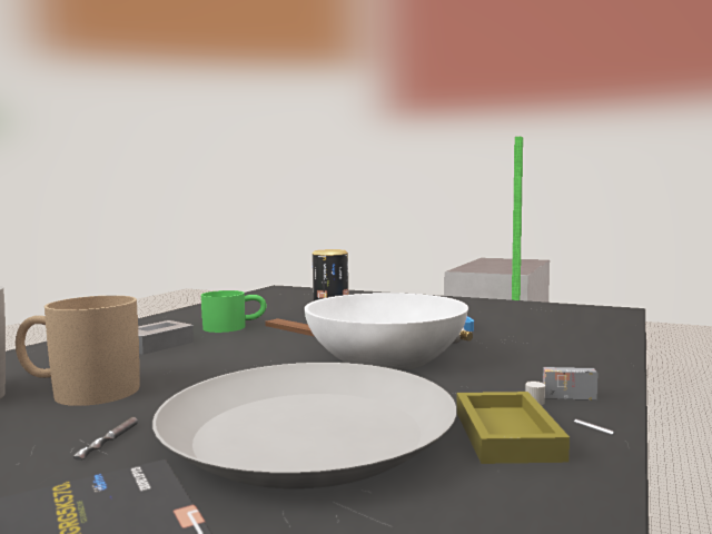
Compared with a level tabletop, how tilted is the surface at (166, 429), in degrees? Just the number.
44
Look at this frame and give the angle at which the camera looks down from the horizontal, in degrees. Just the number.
7
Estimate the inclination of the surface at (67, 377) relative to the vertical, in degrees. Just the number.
2
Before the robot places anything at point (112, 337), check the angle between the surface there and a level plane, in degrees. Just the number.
89
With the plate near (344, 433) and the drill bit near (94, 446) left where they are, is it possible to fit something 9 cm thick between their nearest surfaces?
no
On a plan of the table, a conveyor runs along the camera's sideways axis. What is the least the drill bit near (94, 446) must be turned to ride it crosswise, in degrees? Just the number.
12
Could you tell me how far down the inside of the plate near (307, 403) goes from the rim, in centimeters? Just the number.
3
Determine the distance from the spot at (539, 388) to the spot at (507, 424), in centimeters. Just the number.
9
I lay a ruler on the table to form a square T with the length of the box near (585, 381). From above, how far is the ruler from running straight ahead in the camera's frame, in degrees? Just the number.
9
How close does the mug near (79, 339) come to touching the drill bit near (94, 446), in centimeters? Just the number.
8
